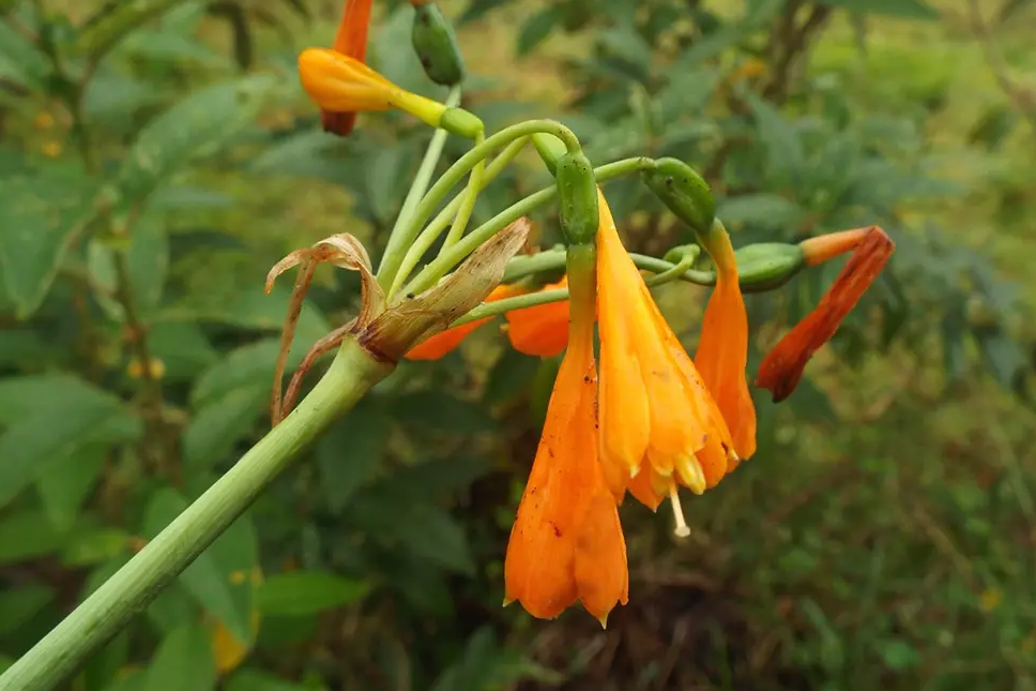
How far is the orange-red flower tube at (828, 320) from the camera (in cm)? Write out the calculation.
Edges: (874, 225), (756, 385)
True span ~ 2.7 cm
Span in the image = sqrt((874 - 756)**2 + (385 - 225)**2) = 199 px
Focal length ~ 930 px
Depth = focal length * true span / span in the image = 930 * 2.7 / 199 = 12.6 cm
